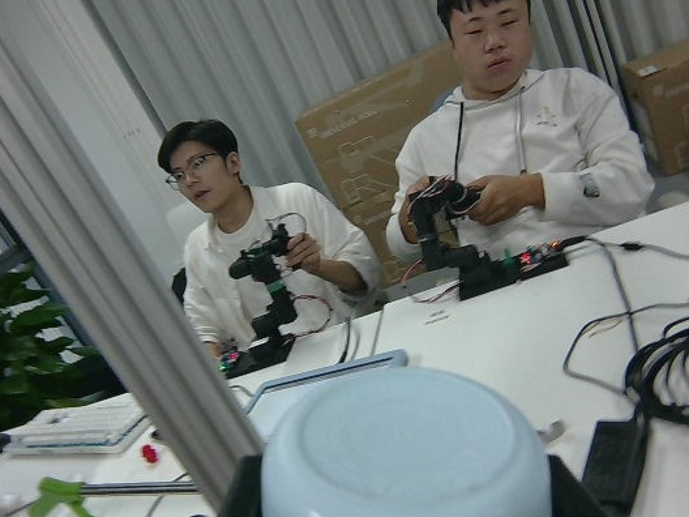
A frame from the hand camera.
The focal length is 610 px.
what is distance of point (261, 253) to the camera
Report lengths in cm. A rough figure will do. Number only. 120
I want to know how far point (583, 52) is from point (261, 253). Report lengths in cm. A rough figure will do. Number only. 245
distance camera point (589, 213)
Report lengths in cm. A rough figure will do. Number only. 125
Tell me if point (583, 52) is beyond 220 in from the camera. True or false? false
